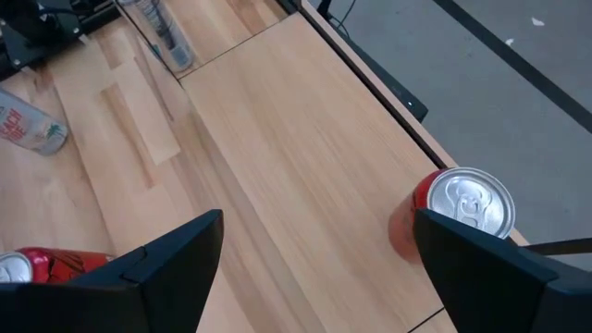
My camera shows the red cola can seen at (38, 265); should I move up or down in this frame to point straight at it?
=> down
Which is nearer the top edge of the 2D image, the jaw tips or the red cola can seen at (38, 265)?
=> the jaw tips
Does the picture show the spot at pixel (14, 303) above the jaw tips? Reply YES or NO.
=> NO
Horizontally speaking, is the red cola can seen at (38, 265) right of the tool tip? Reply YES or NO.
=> NO
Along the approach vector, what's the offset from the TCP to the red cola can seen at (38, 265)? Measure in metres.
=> 0.125 metres
